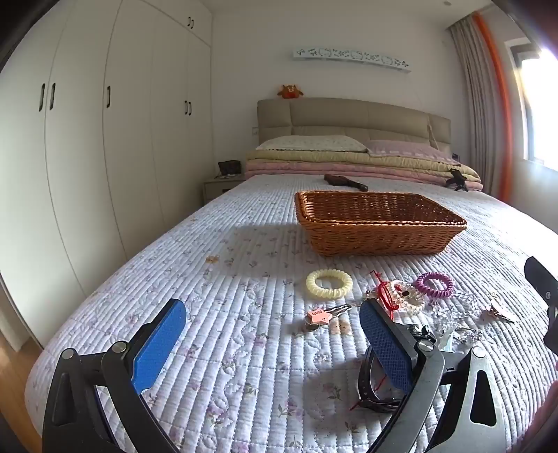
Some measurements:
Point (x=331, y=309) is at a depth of 20.4cm.
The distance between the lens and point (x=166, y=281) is 25.8cm.
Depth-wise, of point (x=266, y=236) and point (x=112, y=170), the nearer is point (x=266, y=236).
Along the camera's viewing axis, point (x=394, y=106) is 145.4cm out.
